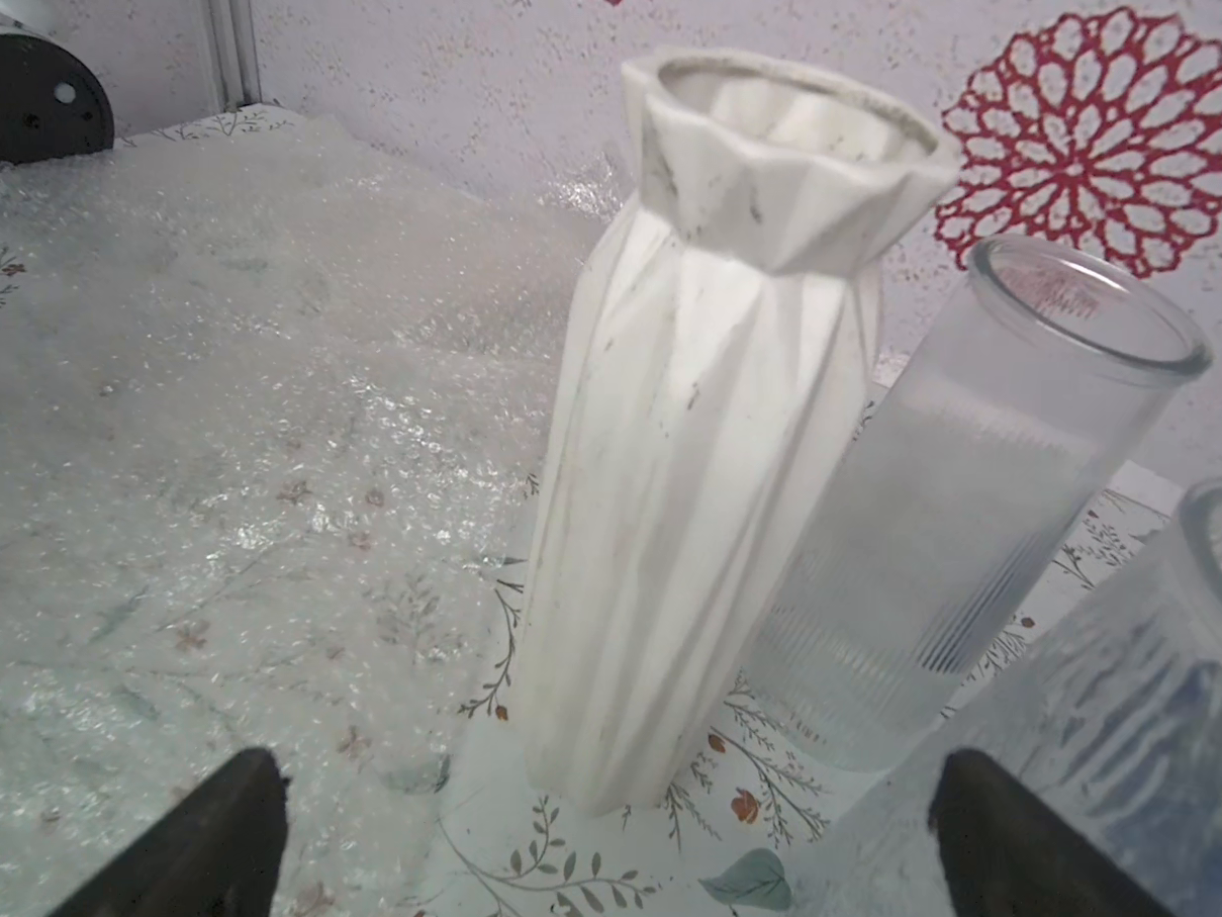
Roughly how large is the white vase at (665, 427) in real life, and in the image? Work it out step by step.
Actual size ≈ 24.1 cm
Endpoints: (528, 769), (810, 69)
Apparent size = √((810 - 528)² + (769 - 69)²) = 755 px
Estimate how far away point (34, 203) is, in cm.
43.1
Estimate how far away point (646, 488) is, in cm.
15.6
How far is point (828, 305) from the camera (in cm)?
13.6
